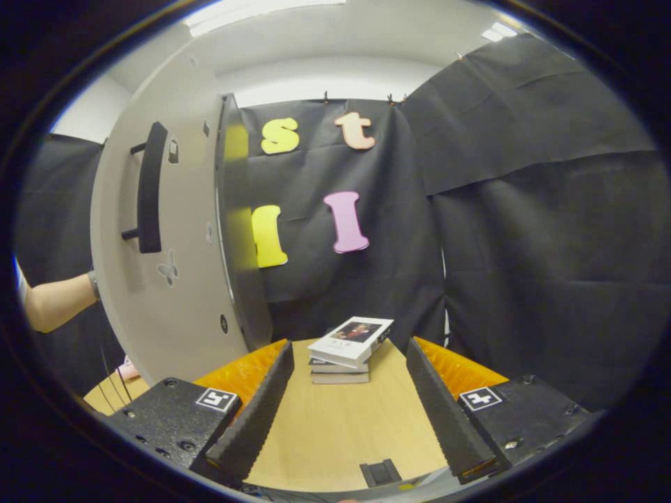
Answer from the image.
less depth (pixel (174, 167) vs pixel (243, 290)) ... Pixel (174, 167)
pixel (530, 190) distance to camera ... 489 millimeters
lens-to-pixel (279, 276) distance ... 950 millimeters
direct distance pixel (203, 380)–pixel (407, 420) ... 485 millimeters
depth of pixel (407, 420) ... 337 millimeters
